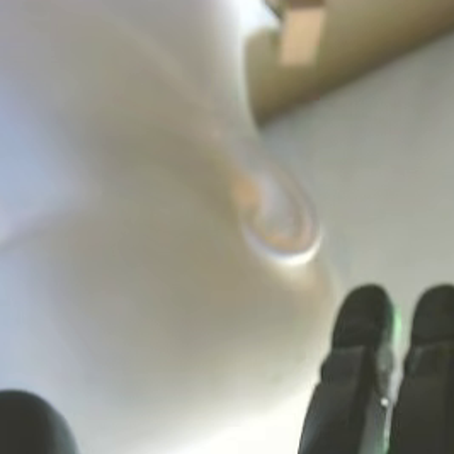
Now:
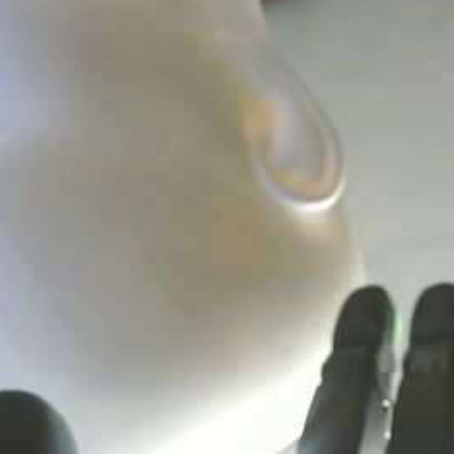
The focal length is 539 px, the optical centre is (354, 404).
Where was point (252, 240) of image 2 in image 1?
[241, 286]
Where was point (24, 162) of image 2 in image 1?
[57, 227]
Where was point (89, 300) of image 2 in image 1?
[104, 334]
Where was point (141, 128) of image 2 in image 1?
[149, 200]
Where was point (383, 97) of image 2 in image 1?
[369, 185]
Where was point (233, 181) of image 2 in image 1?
[224, 239]
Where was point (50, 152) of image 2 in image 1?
[77, 219]
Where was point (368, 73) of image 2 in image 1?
[355, 166]
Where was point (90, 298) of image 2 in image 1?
[106, 333]
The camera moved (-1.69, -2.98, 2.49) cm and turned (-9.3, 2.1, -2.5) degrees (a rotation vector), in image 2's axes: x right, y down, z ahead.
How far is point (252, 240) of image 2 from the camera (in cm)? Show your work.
Same point in image 1: (241, 286)
Lens distortion: small
With the camera's turn undone = (241, 286) rotated by (9.3, -2.1, 2.5) degrees = (221, 183)
Disparity in y = 183 - 240 = -57 px
Pixels from centre = 183 - 404 = -221 px
Depth = (focal length · move down - pixels from centre · move ahead) / disparity = (539 · (-2.98) - (-221) · 2.49) / (-57) = (-1606.22 - (-550.29)) / (-57) = -1055.93 / (-57) = 18.5 cm
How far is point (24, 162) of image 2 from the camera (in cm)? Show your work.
Same point in image 1: (57, 227)
Lens distortion: too large to triangulate
Depth by eye ≈ 15.2 cm
